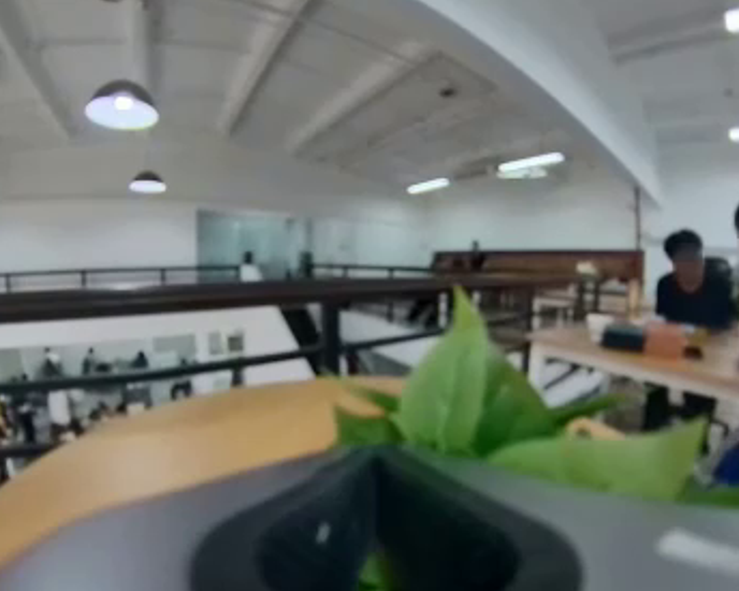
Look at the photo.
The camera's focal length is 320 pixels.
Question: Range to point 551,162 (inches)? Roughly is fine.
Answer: 199

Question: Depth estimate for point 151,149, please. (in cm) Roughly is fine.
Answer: 491

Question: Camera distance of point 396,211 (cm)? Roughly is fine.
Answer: 798

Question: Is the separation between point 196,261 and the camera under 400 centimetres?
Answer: no

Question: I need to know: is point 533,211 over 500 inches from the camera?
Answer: no

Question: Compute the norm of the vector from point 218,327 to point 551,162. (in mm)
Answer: 7146

